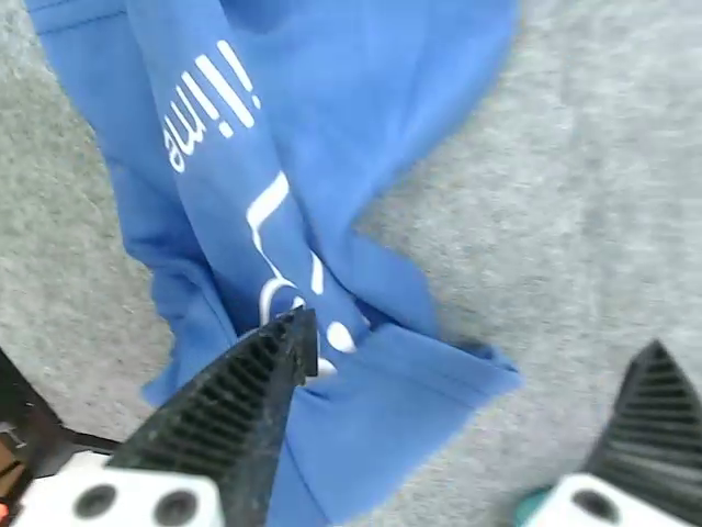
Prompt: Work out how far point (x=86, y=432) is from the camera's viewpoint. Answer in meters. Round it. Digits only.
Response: 0.26

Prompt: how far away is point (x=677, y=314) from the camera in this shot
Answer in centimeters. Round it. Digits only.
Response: 20

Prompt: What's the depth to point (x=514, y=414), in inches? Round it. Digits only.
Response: 9

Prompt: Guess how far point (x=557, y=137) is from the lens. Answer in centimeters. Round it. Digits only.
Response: 17

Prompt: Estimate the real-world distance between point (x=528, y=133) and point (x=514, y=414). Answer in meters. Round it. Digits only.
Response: 0.13

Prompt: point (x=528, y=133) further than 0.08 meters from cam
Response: Yes

